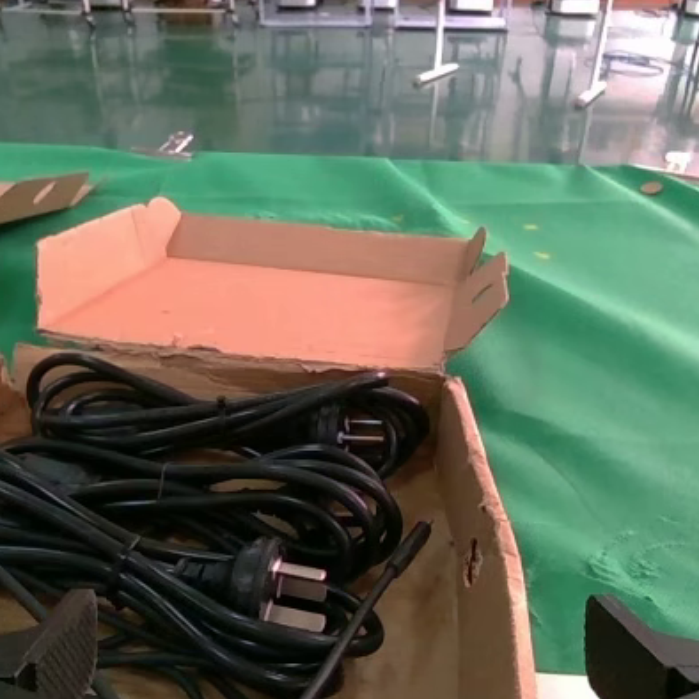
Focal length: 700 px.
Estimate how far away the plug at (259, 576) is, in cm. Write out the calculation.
Actual span ≈ 2.8 cm
Opposite edges: (241, 612), (278, 539)
Span in the image = √((278 − 241)² + (612 − 539)²) = 82 px
Distance from the camera = focal length × actual span / span in the image = 700 × 2.8 / 82 = 23.9 cm
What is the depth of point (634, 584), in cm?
28.8
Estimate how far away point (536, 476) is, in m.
0.344
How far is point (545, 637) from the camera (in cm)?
27.0
